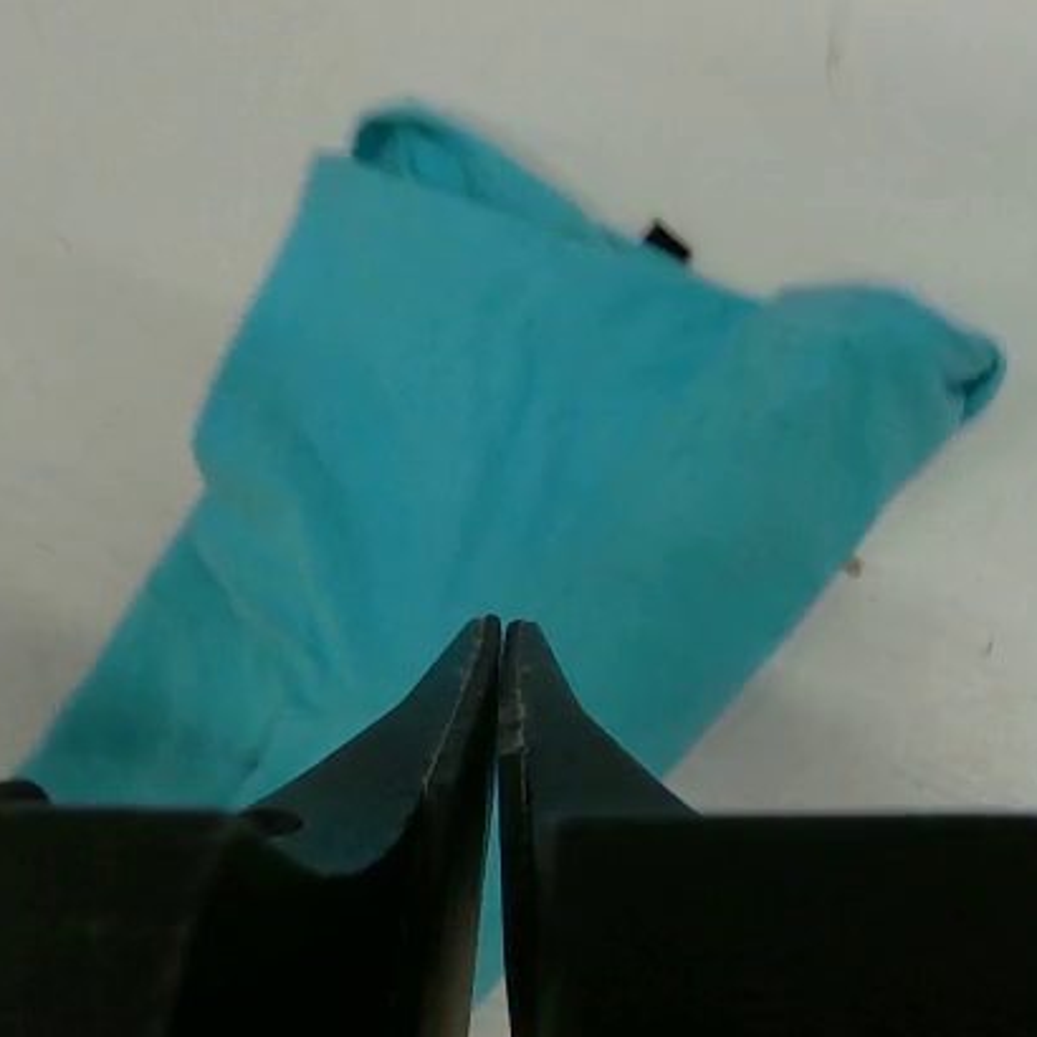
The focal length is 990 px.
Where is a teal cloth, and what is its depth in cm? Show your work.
Position in the image: (481, 405)
Edge pixels: (203, 413), (747, 676)
Size in the image = sqrt((747 - 203)^2 + (676 - 413)^2) = 604 px
Actual size: about 19.2 cm
Distance = focal length * actual size / size in the image = 990 * 19.2 / 604 = 31.5 cm
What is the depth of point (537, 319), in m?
0.309
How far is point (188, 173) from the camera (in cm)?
37.5
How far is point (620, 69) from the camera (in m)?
0.328
